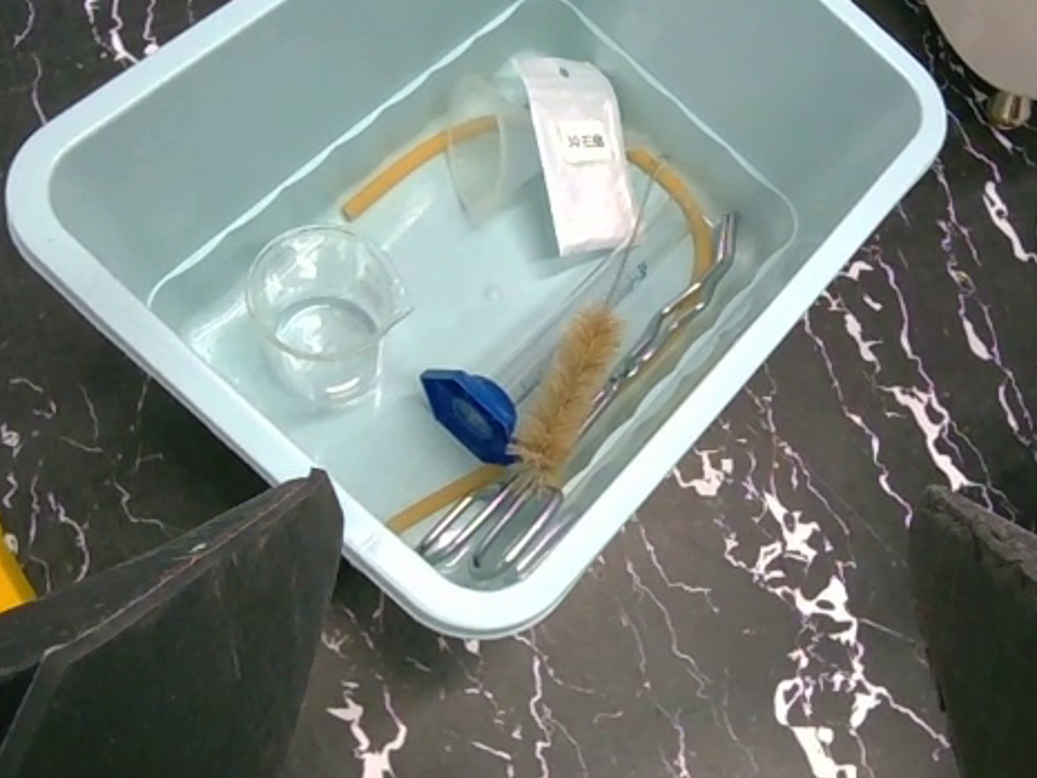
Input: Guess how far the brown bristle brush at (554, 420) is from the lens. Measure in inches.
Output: 15.8 inches
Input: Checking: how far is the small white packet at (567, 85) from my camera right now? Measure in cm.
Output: 46.7 centimetres
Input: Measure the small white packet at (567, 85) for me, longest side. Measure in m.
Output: 0.094 metres
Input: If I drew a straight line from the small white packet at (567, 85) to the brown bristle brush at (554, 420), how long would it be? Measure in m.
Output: 0.173 metres
